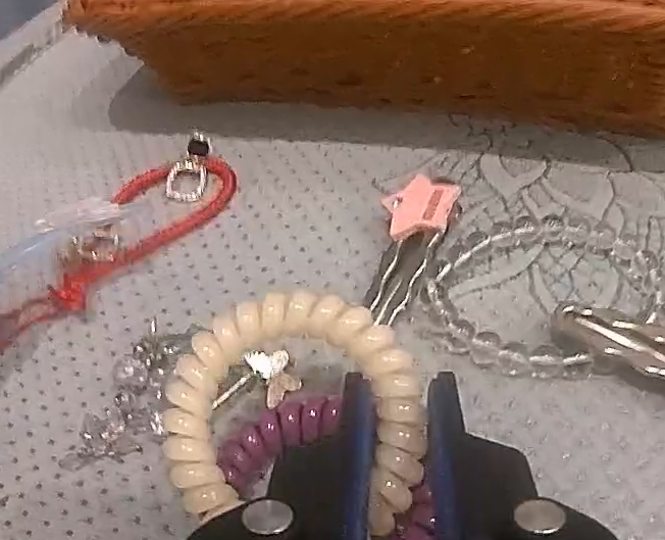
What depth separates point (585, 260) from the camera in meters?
0.17

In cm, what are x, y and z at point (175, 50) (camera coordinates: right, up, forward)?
(-6.3, 8.5, 23.3)

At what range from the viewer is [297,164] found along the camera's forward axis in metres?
0.23

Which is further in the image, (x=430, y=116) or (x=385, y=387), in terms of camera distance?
(x=430, y=116)

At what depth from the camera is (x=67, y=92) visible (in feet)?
1.05

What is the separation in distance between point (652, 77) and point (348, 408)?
143 mm

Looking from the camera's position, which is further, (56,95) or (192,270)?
(56,95)

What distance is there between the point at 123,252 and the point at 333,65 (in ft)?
0.33

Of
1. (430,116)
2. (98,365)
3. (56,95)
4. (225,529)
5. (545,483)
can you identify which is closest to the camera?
(225,529)

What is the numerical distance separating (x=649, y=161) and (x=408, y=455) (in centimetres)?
14.0

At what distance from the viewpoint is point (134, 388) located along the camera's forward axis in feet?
0.55

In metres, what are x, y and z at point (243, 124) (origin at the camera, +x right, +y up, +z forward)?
(-0.037, 0.059, 0.252)

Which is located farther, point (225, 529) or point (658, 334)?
point (658, 334)

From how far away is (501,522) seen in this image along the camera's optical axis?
0.260ft

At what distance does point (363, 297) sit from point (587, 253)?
0.215 ft

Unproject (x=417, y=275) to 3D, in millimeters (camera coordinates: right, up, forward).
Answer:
(23, -1, 172)

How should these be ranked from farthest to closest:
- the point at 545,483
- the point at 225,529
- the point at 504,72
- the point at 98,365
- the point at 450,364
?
the point at 504,72
the point at 98,365
the point at 450,364
the point at 545,483
the point at 225,529

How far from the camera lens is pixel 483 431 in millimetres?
139

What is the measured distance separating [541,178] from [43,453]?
0.572ft

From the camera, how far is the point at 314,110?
9.76 inches

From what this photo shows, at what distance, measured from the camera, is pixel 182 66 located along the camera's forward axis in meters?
0.24

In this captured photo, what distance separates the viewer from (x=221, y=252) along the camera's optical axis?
7.85 inches
